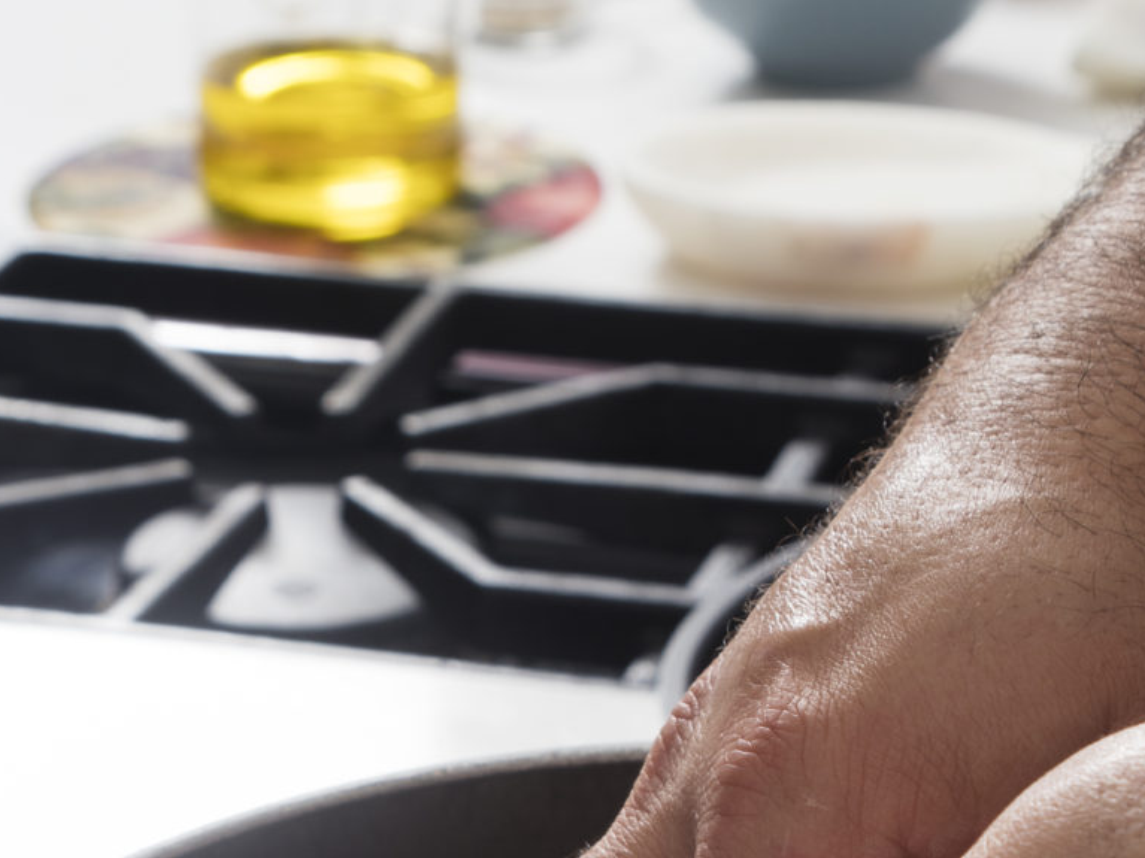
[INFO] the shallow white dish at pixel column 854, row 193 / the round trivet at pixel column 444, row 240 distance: 0.14 meters
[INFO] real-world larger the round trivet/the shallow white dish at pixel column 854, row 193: The round trivet
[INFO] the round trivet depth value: 1.30 meters
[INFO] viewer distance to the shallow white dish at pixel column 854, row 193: 1.28 meters
